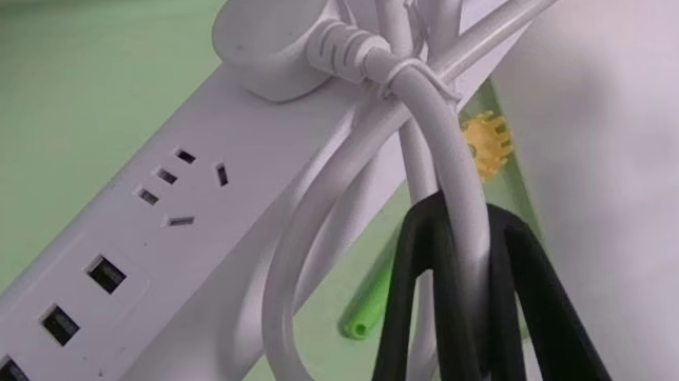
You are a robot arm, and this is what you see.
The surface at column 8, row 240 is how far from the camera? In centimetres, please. 34.2 cm.
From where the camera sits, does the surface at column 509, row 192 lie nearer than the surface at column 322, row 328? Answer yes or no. No.
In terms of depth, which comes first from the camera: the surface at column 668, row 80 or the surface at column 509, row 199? The surface at column 509, row 199.
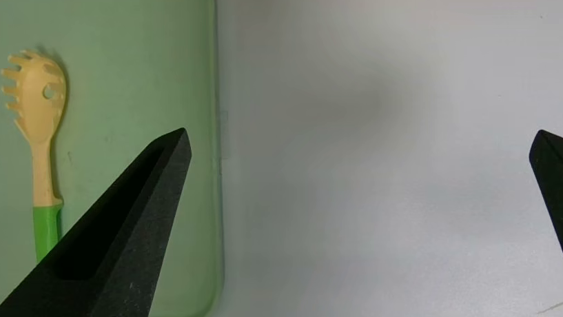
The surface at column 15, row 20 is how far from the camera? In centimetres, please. 32.1 cm.
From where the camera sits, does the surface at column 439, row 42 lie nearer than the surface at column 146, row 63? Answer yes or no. Yes.
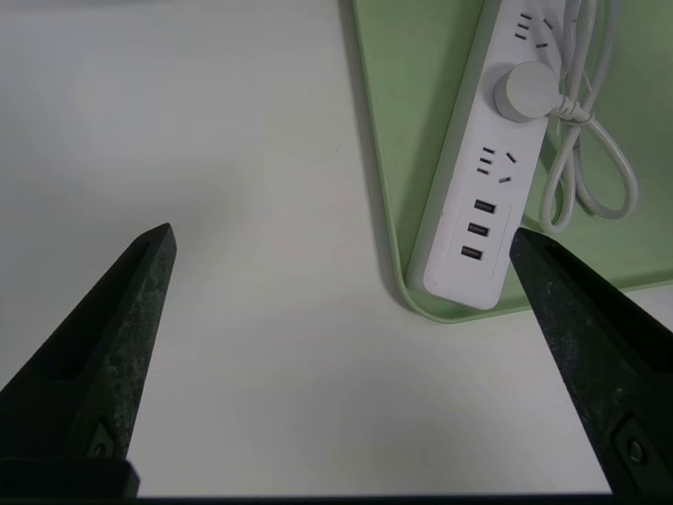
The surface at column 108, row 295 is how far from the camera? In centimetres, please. 9.0 cm.
